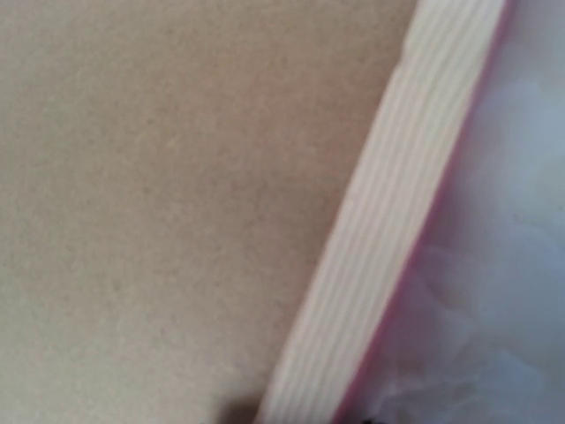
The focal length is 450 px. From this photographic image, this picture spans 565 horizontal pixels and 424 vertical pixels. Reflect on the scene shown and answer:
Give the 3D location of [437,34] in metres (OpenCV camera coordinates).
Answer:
(0.035, -0.039, 0.091)

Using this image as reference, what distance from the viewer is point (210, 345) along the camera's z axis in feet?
0.37

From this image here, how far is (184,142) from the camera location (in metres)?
0.11

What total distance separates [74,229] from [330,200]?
3.00 inches

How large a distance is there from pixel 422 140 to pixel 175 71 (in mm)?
66

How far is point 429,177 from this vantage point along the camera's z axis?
3.64 inches

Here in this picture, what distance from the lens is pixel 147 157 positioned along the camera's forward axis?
118 mm

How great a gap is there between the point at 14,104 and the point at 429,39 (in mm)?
127

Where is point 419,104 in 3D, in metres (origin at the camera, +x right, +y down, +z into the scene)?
(0.030, -0.023, 0.093)

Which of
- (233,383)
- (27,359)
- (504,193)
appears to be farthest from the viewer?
(27,359)

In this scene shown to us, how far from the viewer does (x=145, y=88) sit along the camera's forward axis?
0.390 feet

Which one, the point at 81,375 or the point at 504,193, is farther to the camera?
the point at 81,375

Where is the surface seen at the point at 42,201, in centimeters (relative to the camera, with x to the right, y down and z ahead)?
(-7.2, -0.3, 12.9)

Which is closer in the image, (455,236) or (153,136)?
(455,236)

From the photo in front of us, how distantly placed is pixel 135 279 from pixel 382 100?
0.260 ft

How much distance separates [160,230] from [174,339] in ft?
0.10

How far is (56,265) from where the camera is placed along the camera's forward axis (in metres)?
0.13

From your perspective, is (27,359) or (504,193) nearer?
(504,193)

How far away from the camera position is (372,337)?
0.316 feet

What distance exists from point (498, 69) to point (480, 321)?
53 mm

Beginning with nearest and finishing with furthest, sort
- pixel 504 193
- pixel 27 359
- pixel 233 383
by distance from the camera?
pixel 504 193 → pixel 233 383 → pixel 27 359

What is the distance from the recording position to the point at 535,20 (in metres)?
0.08

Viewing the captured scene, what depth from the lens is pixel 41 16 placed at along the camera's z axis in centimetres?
13.2
